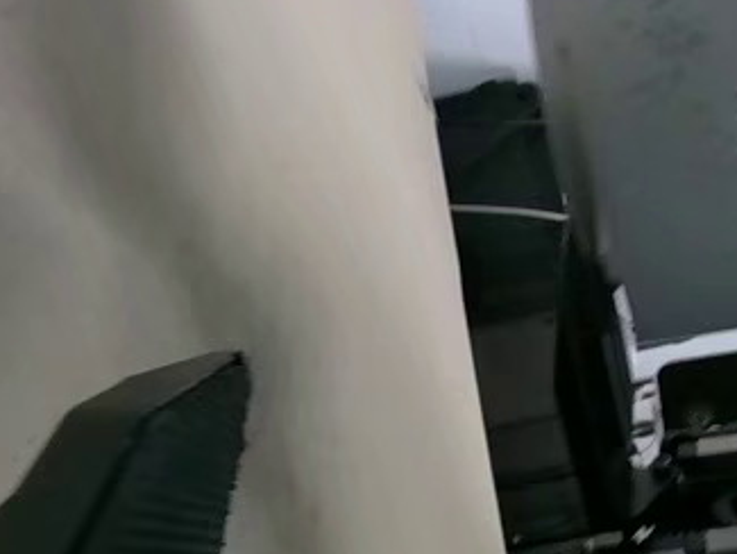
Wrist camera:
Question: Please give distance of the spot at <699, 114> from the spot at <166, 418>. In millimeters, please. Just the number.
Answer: 71

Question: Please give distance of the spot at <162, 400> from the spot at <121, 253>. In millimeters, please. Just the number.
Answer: 109

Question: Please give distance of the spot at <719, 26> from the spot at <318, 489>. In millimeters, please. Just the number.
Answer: 177

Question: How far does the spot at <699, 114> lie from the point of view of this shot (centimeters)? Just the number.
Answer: 10.6

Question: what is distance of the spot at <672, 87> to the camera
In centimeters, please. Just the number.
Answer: 10.6

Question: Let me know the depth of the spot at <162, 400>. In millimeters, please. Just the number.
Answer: 81

